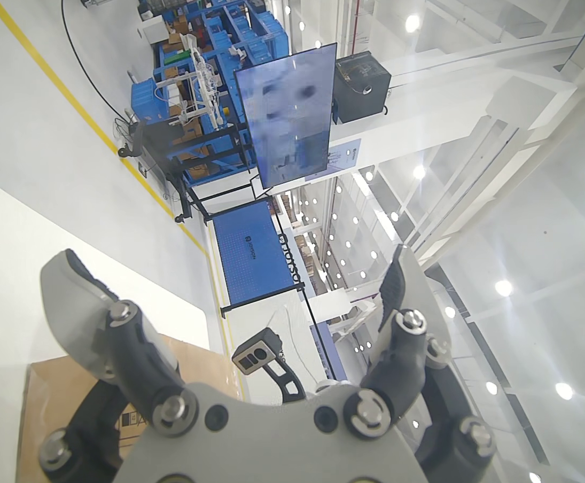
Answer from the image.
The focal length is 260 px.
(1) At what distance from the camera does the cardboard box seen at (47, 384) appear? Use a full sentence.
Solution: The cardboard box seen at (47, 384) is at a depth of 0.24 m.
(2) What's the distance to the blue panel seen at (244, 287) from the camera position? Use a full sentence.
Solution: In camera coordinates, the blue panel seen at (244, 287) has a depth of 3.53 m.
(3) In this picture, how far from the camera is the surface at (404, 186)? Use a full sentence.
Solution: The distance from the camera to the surface at (404, 186) is 5.71 m.
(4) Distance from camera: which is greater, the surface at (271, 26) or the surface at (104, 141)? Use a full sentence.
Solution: Between the surface at (271, 26) and the surface at (104, 141), the greater distance from the camera belongs to the surface at (271, 26).
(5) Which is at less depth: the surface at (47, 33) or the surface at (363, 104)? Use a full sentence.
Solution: Between the surface at (363, 104) and the surface at (47, 33), the nearer to the camera turns out to be the surface at (47, 33).
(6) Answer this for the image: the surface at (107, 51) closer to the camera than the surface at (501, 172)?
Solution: Yes
